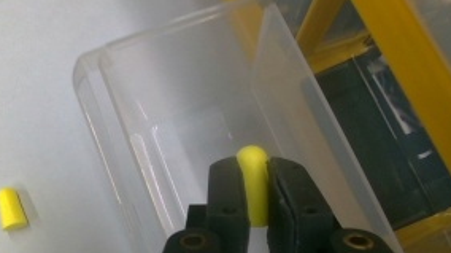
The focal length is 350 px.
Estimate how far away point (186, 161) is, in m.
0.215
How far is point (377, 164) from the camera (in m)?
0.208
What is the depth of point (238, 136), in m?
0.220
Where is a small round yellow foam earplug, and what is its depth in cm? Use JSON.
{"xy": [11, 215], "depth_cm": 19.3}
